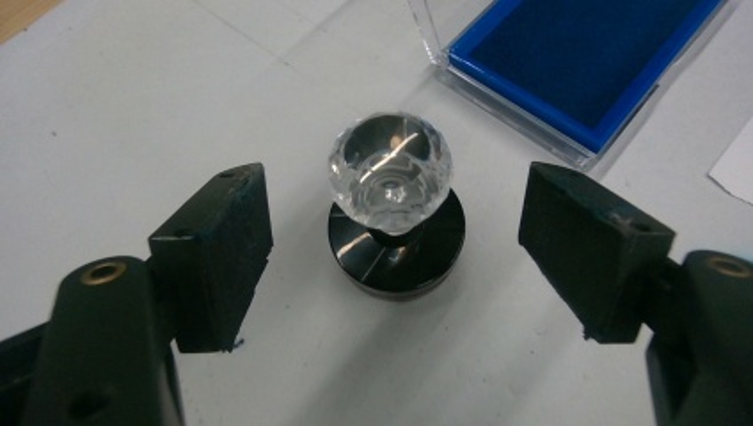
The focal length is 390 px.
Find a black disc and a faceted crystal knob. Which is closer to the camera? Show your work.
Black disc: pixel (398, 265), depth ≈ 14.4 cm
Faceted crystal knob: pixel (391, 160), depth ≈ 10.5 cm
Depths: 10.5 < 14.4
Closer: faceted crystal knob
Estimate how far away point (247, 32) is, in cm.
22.1
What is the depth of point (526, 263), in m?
0.161
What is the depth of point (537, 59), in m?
0.180
